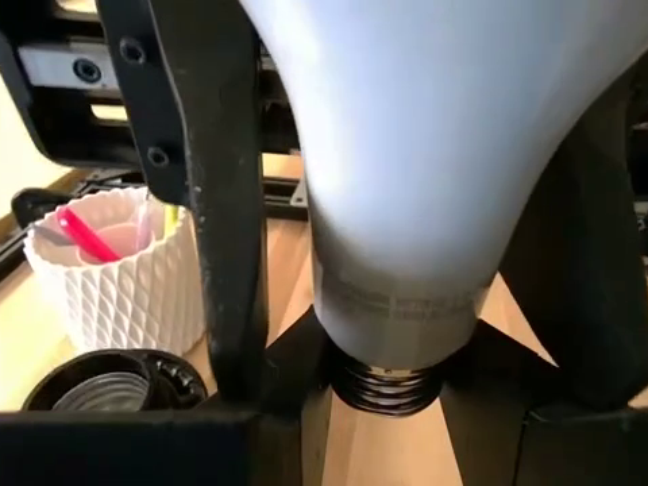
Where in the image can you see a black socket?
(118,385)

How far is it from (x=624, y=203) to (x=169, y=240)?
12.58 inches

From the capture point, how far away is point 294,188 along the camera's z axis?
58.8 centimetres

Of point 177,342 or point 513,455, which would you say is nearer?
point 513,455

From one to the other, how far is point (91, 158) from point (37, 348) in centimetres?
36.6

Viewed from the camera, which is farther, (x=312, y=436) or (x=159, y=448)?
(x=312, y=436)

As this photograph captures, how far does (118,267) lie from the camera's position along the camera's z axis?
1.023 ft

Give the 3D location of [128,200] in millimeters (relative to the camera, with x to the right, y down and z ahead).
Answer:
(-168, -37, 388)

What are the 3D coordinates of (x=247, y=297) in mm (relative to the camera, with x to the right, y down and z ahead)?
(-11, 8, 62)

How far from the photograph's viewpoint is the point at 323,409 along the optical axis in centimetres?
7.1

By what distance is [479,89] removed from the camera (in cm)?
4.9

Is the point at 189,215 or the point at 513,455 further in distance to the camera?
the point at 189,215

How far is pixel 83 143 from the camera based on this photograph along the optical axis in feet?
0.408

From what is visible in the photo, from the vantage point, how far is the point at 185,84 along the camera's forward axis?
60 mm

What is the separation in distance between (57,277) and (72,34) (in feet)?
0.824

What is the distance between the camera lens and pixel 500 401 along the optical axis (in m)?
0.065

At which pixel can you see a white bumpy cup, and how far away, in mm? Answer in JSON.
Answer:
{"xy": [118, 276], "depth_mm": 315}

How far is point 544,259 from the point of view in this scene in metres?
0.062

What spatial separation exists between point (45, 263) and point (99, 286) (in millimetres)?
39
